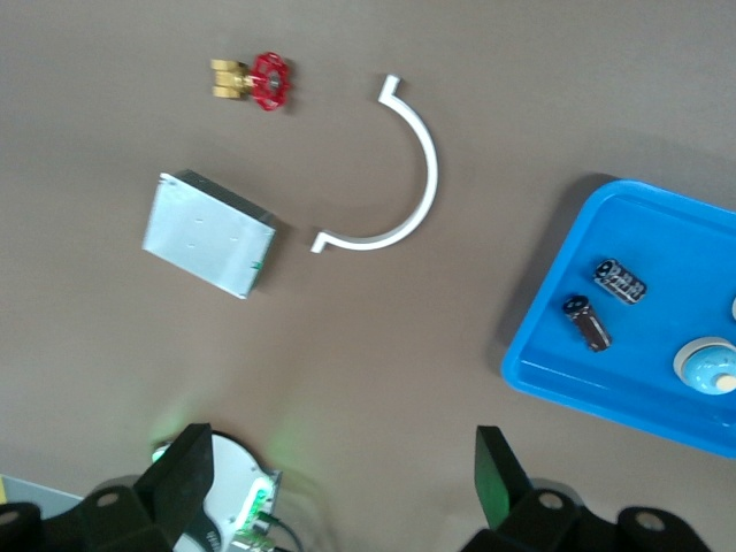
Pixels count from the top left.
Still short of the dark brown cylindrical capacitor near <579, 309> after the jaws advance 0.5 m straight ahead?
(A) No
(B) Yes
A
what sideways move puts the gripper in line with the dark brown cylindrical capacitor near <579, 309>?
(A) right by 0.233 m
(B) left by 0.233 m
A
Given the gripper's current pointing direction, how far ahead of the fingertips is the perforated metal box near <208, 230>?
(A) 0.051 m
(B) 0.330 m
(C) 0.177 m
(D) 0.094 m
B
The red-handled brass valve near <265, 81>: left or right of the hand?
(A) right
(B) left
B
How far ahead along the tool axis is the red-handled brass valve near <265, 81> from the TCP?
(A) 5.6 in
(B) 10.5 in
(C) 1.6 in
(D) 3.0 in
B
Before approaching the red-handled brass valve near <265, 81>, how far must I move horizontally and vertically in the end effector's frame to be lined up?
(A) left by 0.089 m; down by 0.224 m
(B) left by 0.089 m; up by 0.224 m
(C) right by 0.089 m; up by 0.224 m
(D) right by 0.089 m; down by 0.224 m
B
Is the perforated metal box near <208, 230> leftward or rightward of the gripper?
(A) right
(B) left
B
